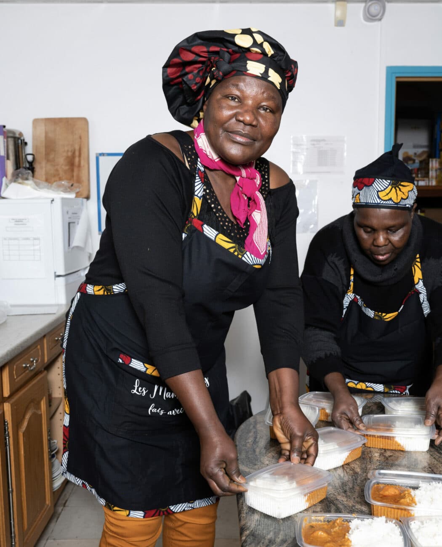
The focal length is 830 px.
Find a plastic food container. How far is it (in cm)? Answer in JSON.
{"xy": [285, 488], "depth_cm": 156.3}
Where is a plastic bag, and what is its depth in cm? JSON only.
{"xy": [43, 185], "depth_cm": 334.7}
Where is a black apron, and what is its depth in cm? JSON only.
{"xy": [133, 392], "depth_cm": 179.7}
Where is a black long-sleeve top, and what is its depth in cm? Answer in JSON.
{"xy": [160, 262], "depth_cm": 156.7}
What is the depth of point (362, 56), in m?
3.640
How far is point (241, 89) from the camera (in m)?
1.677
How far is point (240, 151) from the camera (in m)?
1.694
